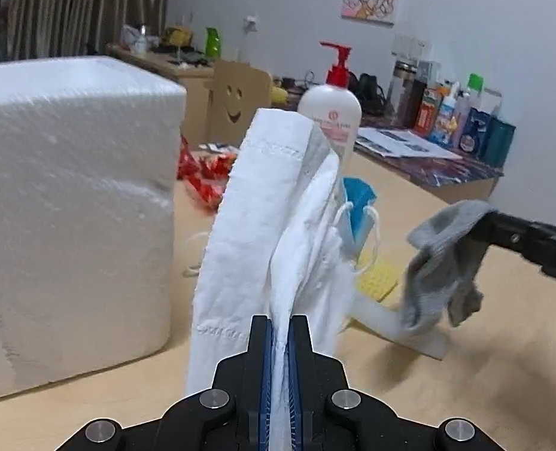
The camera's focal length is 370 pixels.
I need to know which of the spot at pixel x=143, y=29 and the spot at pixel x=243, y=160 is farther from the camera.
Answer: The spot at pixel x=143, y=29 is farther.
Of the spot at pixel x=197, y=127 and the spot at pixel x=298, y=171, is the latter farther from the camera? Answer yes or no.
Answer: no
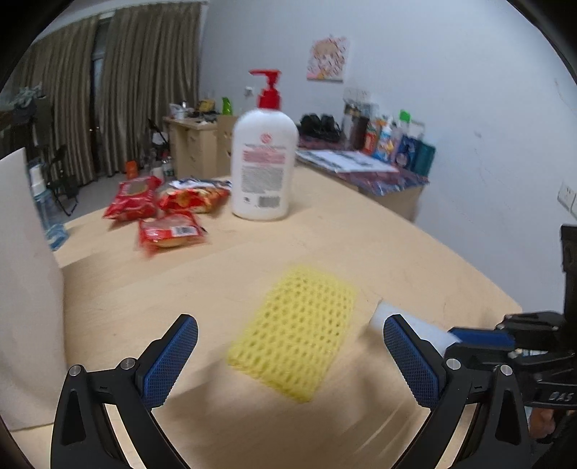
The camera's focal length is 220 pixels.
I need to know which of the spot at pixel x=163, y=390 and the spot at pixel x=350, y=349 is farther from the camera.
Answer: The spot at pixel x=350, y=349 is farther.
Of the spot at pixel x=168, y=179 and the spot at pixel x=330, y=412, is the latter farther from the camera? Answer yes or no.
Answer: no
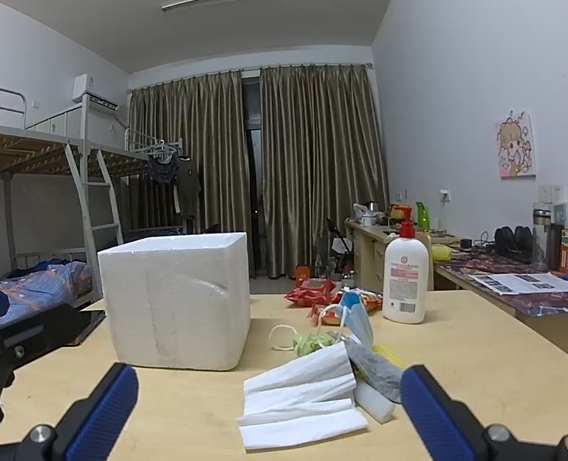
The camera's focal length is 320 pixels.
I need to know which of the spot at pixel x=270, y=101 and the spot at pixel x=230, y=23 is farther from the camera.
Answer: The spot at pixel x=270, y=101 is farther.
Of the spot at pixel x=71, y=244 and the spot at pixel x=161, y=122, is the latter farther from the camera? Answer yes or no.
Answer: yes
